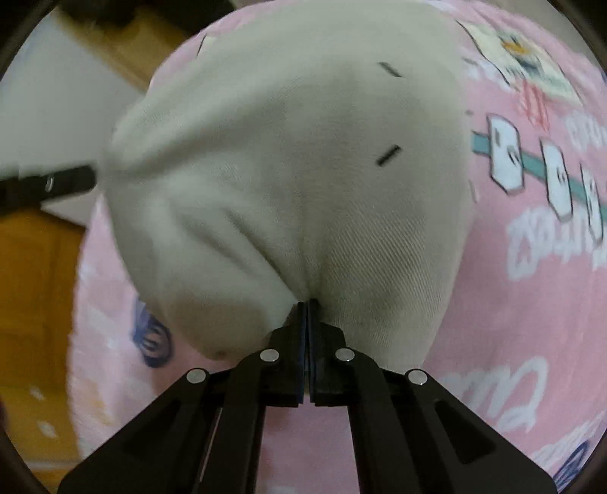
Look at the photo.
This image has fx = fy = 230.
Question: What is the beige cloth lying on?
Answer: It is lying on a pink fabric printed with pictures and white lettering.

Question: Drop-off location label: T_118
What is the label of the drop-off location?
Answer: T_118

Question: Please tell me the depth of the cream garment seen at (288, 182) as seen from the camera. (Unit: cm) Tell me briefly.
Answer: The depth is 11.7 cm.

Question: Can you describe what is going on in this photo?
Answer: A black two-fingered gripper reaches in from the bottom of the view towards a bunched or folded piece of pale beige cloth. The cloth rests on a pink printed fabric with white lettering and cartoon-like pictures. Part of an orange-brown wooden surface shows at the left.

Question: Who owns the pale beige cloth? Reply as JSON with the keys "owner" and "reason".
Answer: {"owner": null, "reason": "The photo does not show who owns the cloth, so I can't tell."}

